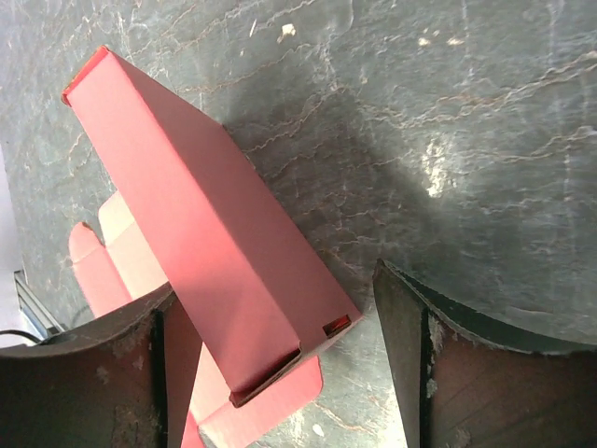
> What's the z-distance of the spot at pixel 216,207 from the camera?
About 111 mm.
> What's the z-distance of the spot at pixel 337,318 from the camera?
About 134 mm.
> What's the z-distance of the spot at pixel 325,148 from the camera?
About 160 mm.
